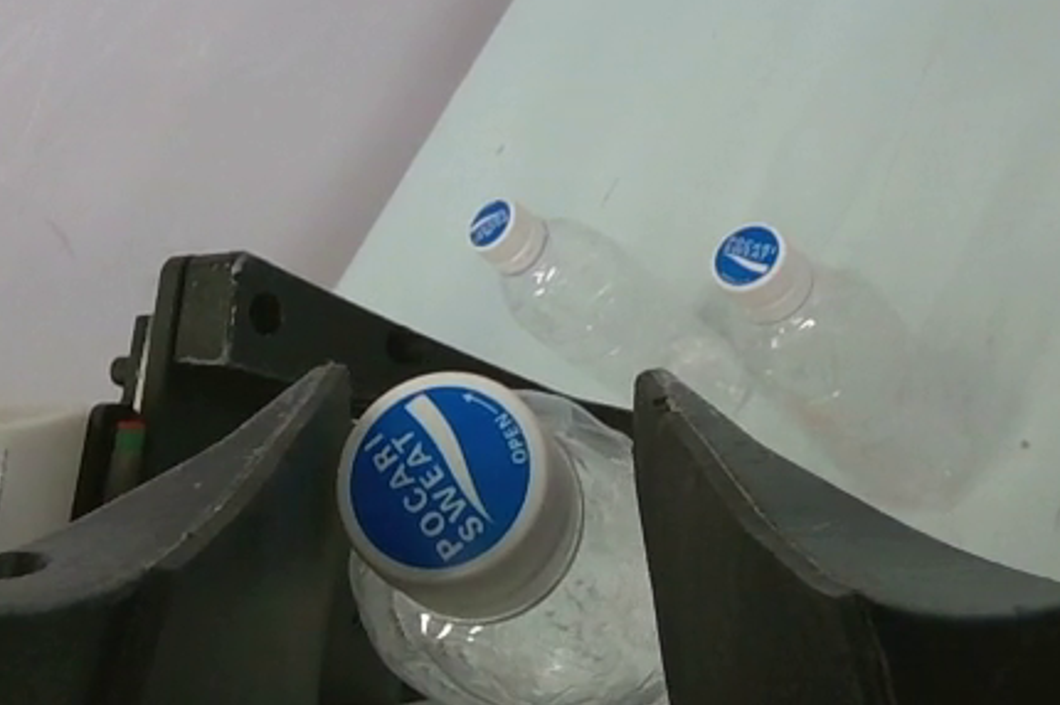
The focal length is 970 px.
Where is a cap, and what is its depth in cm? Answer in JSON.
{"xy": [462, 504], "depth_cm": 12.5}
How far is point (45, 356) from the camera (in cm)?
79.1
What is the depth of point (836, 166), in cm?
59.4
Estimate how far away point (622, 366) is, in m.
0.51
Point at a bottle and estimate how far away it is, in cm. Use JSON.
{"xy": [575, 289], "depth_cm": 46.5}
